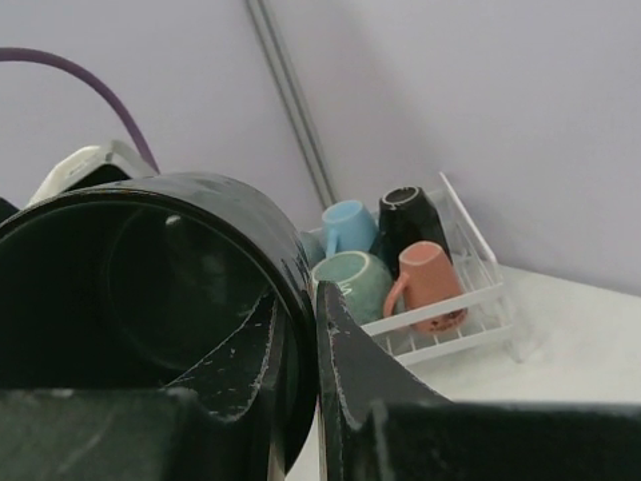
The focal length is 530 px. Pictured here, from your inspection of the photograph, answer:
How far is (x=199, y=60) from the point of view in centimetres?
79.8

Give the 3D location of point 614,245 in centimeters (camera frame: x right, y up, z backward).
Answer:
(33.1, -0.5, -58.5)

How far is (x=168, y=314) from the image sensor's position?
7.16 inches

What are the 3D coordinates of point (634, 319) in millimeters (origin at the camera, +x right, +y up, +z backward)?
(339, -85, -562)

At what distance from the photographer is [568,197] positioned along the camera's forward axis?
1.961 ft

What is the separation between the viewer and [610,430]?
0.034 m

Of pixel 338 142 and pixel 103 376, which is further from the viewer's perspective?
pixel 338 142

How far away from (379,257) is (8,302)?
1.832 feet

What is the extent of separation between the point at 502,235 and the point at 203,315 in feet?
1.965

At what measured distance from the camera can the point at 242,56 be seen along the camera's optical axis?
0.838 metres

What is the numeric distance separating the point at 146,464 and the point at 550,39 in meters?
0.582

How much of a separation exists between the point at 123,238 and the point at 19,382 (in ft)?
0.181

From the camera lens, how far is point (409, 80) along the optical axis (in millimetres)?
688

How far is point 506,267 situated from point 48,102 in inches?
25.99

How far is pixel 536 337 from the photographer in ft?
1.938

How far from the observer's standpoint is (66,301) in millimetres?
160

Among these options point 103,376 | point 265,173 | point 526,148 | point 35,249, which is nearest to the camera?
point 35,249

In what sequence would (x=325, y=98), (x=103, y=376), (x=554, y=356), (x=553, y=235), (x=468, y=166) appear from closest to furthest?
(x=103, y=376) < (x=554, y=356) < (x=553, y=235) < (x=468, y=166) < (x=325, y=98)

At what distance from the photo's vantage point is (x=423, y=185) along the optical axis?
30.56 inches

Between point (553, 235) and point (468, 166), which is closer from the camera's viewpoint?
point (553, 235)

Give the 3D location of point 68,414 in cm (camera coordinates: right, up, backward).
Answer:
(-1.6, -1.1, -3.4)

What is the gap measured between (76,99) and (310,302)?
2.293ft

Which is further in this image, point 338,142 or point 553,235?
point 338,142
